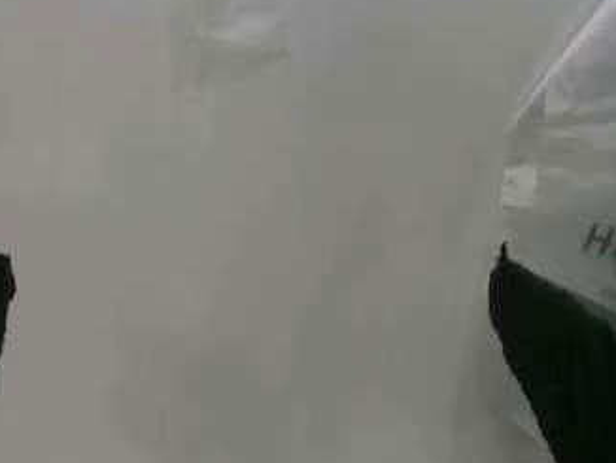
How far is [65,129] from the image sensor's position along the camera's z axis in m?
0.39

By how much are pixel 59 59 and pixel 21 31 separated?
1.06 inches

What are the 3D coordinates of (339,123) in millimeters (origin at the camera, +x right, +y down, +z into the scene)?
(18, -51, 404)

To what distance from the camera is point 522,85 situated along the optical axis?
411 mm

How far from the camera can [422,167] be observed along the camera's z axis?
1.368 feet

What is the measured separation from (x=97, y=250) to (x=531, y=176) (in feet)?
0.94

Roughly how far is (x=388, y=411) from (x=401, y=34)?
20.0cm

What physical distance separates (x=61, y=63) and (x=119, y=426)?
20.6 centimetres

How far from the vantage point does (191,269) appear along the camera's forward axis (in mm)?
419

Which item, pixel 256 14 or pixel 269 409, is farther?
pixel 269 409

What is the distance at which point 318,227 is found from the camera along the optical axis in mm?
421

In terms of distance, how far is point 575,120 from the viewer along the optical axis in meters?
0.40

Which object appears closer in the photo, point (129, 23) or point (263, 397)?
point (129, 23)

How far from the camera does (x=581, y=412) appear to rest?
0.348ft

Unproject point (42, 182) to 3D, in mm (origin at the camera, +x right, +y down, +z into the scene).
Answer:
(-180, -26, 393)

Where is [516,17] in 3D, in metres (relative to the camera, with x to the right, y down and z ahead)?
(0.122, -0.095, 0.399)

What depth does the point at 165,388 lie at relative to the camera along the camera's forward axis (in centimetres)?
44.1

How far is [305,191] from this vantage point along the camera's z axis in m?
0.41

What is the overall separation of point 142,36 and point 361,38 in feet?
0.45

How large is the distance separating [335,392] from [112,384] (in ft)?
0.54

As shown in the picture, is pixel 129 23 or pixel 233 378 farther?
pixel 233 378
